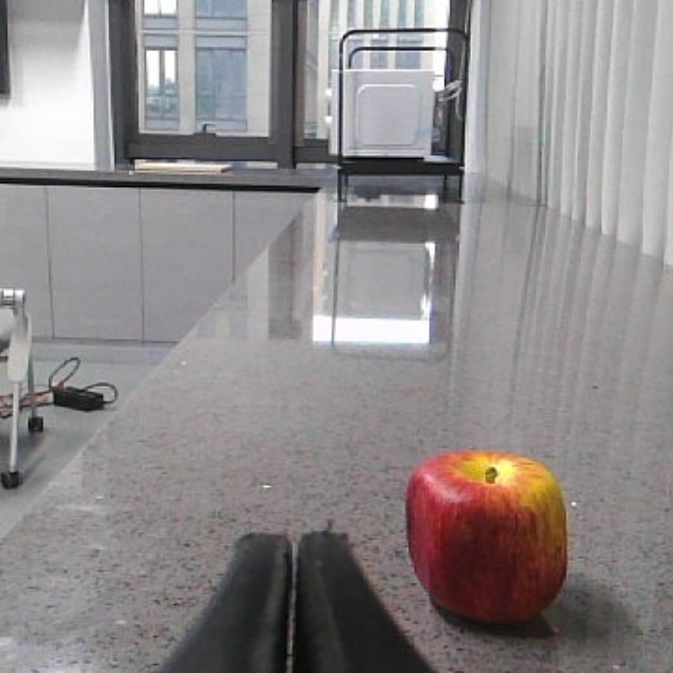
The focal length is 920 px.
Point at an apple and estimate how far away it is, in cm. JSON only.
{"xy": [486, 537], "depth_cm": 37.5}
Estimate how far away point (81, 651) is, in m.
0.373
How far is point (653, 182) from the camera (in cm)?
159.6
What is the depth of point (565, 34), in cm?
231.9
